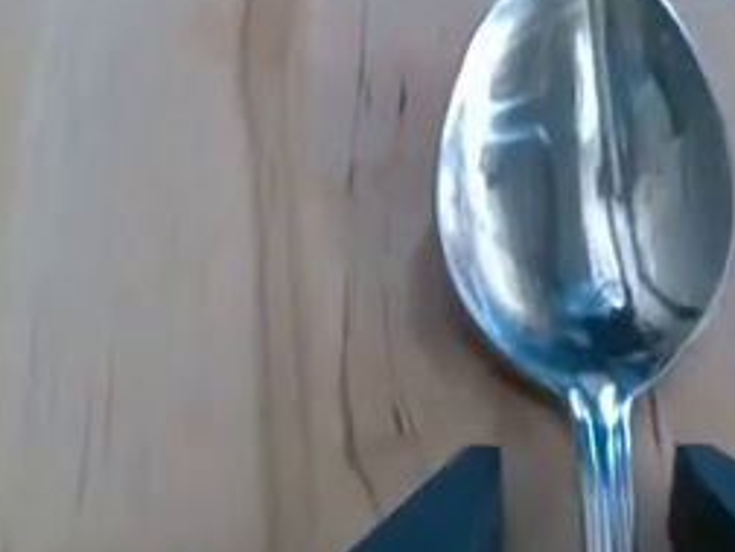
Operator: Report the point-to-point distance between the point at (121, 457) and the point at (494, 264). (in centimeters)
Robot: About 4.8 centimetres
Operator: Report the point-to-point distance between the point at (18, 18) and the point at (322, 287). (in centimeters)
Robot: About 7.0 centimetres
Operator: Report the point-to-point distance between the point at (287, 240) and the point at (401, 39). (in centimeters)
Robot: About 3.8 centimetres
Operator: Check which of the point at (494, 264) and the point at (401, 39) is farther from the camera.
Robot: The point at (401, 39)
Operator: Camera-to-point at (287, 240) range? (in centimeters)
Robot: About 12.7 centimetres
Operator: Need depth of the point at (322, 287) from the camera. (in centimeters)
Robot: About 12.2 centimetres
